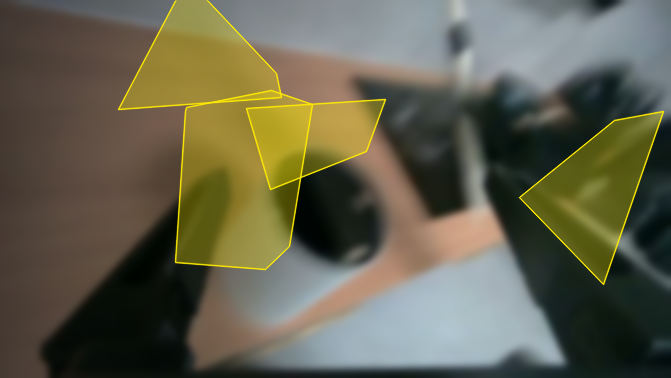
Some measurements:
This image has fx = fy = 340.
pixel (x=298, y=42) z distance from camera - 0.765 m
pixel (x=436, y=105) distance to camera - 0.977 m
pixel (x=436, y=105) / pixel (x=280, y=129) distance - 0.555 m
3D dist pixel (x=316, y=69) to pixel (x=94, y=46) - 0.413 m
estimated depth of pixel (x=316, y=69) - 0.760 m
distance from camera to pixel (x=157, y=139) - 0.472 m
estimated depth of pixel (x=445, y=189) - 0.780 m
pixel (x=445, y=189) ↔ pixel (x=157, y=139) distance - 0.591 m
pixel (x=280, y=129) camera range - 0.605 m
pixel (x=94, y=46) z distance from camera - 0.497 m
